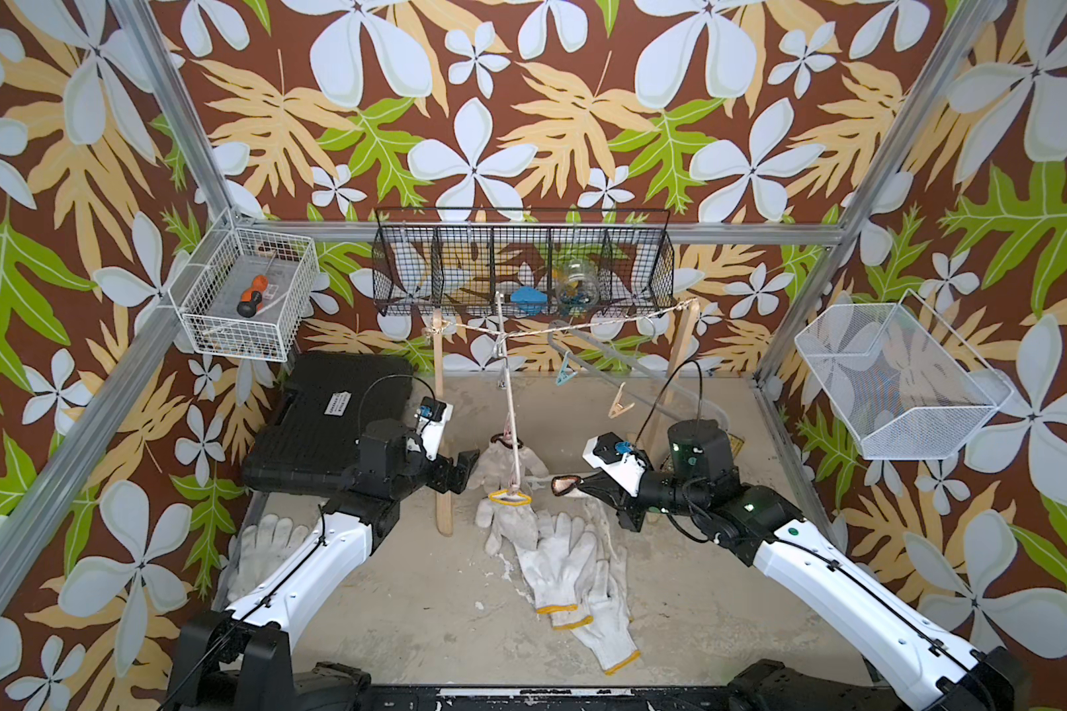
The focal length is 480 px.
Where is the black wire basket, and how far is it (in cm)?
(473, 260), 100.9 cm
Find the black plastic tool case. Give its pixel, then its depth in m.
(312, 432), 1.034 m
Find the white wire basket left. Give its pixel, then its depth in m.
(247, 291), 0.816 m
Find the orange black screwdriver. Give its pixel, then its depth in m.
(252, 299), 0.811 m
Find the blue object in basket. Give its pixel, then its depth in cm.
(526, 299), 95.9 cm
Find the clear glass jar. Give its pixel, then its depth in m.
(579, 290), 1.002 m
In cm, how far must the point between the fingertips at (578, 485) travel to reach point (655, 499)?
13.1
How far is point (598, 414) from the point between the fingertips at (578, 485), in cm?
14.7
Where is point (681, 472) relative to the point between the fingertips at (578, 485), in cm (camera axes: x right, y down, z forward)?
10.8, -3.3, -13.4
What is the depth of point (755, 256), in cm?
101.6
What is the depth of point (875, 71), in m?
0.764
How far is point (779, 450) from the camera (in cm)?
112.0
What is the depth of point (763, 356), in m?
1.232
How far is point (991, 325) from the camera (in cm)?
67.5
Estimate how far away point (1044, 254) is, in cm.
60.7
